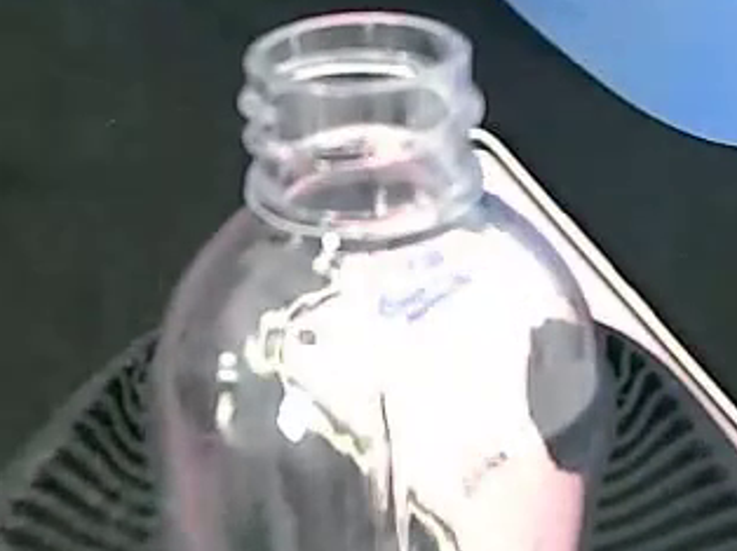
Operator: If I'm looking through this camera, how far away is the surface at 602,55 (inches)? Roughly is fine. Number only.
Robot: 11
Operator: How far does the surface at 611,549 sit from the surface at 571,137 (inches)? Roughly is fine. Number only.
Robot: 8
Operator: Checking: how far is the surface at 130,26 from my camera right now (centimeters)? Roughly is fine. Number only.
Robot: 27
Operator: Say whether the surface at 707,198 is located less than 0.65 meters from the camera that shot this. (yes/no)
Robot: yes
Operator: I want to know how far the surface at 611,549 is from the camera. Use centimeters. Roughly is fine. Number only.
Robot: 10
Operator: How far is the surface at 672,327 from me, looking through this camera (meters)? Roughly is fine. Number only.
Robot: 0.27
